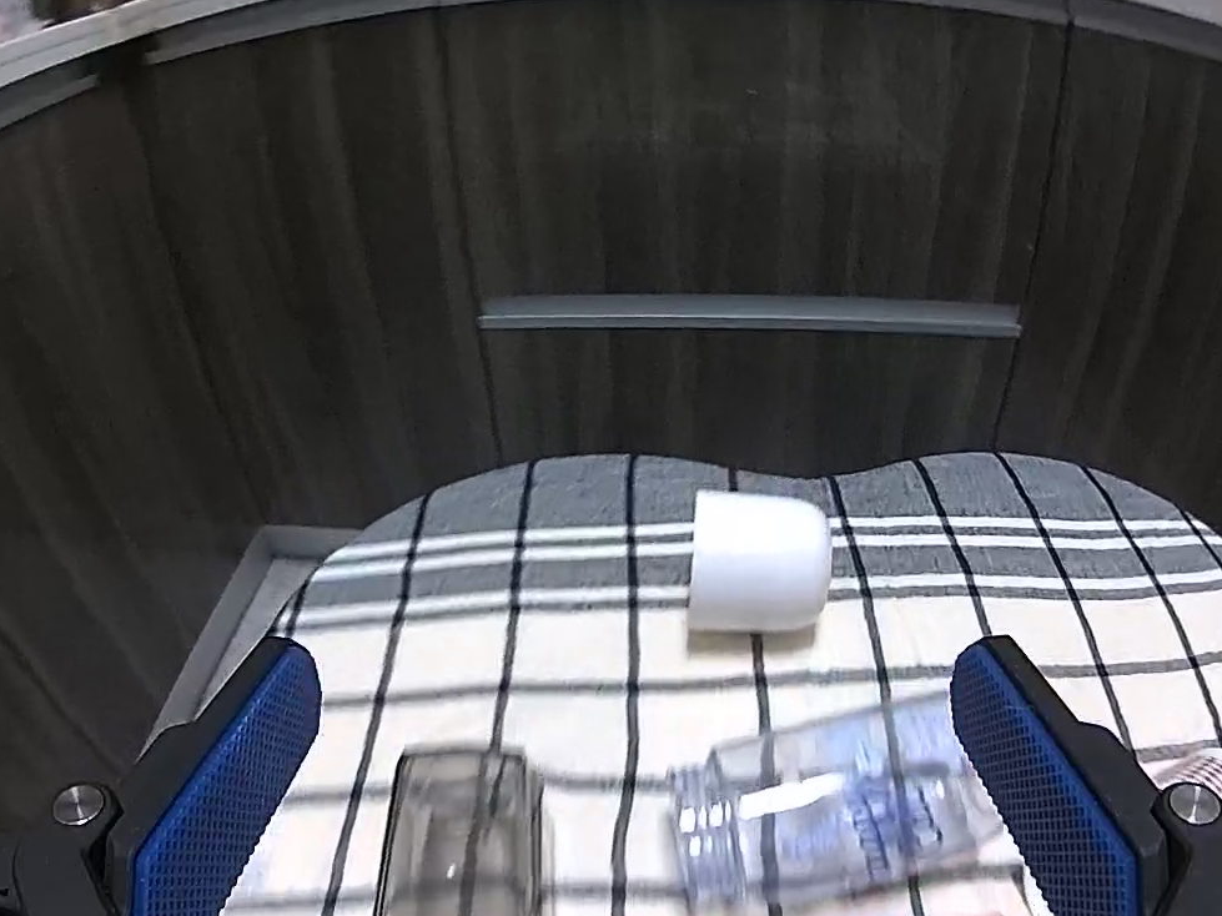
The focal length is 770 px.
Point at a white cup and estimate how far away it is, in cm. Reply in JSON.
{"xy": [758, 549], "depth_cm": 33.9}
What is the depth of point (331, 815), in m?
0.291
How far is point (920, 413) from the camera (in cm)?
84.1
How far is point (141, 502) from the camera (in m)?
0.751
